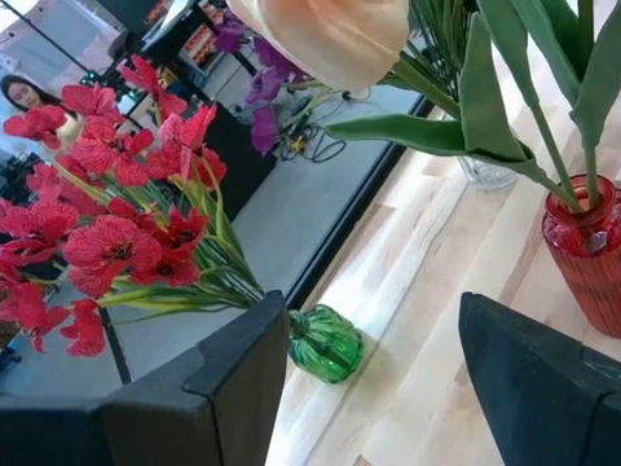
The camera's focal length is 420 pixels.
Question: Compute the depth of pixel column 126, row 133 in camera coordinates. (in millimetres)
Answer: ~199 millimetres.

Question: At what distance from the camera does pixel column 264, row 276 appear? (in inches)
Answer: ~88.7 inches.

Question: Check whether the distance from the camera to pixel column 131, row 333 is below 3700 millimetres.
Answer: Yes.

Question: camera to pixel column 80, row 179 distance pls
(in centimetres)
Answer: ~18.3 centimetres.

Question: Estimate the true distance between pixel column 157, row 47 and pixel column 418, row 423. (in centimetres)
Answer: ~316.9 centimetres.

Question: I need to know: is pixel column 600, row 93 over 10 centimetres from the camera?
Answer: Yes.

